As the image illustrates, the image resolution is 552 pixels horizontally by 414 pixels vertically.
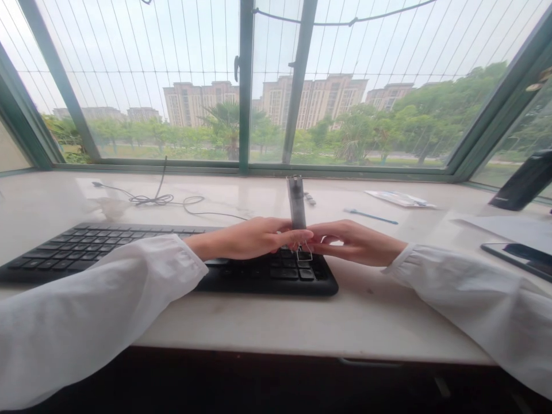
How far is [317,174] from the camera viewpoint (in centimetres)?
86.5

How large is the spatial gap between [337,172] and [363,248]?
0.721 m

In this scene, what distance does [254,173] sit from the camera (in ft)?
2.595

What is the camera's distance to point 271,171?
2.695 ft

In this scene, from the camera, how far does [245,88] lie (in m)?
0.600

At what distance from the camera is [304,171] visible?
850mm

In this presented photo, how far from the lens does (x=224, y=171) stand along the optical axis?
0.807 meters

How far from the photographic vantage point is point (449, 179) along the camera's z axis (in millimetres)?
922

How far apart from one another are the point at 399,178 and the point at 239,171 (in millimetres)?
744

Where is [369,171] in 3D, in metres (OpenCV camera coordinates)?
(0.422, -0.214, 0.885)

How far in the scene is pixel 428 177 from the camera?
926 mm

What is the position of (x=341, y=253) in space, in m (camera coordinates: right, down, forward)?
(0.081, 0.078, 0.240)

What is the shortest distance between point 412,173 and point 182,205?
0.996m

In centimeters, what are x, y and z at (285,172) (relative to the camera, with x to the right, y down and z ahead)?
(3.7, -21.2, 83.1)

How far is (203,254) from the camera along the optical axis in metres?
0.179

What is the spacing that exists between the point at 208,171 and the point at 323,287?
0.770 metres

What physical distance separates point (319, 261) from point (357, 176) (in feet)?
2.519
